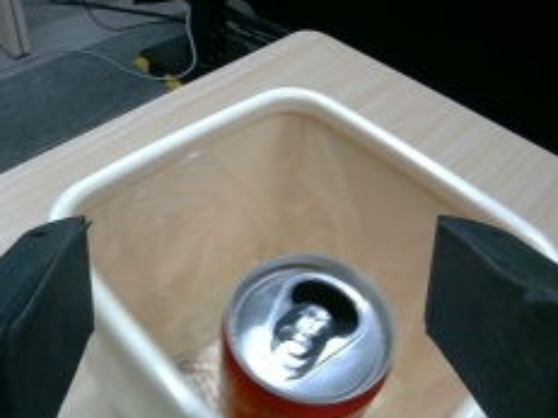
Checking the surface at (426, 148) against the surface at (73, 88), the one with less depth is the surface at (426, 148).
The camera is separated from the surface at (64, 344) by 81 millimetres.
The front-to-back separation from the surface at (47, 259) back to the surface at (436, 61) is 1092 millimetres.
Of the surface at (192, 151) and the surface at (300, 180), the one nearer the lens is the surface at (192, 151).
